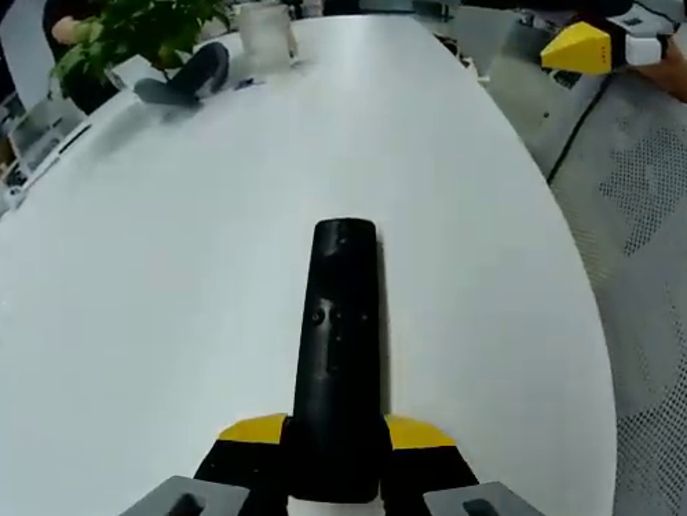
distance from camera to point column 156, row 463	10.8 centimetres
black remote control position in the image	column 342, row 344
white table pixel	column 159, row 289
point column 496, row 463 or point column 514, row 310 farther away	Point column 514, row 310
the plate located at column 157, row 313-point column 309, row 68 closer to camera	Not in frame
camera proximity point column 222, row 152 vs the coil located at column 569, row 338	Coil not visible
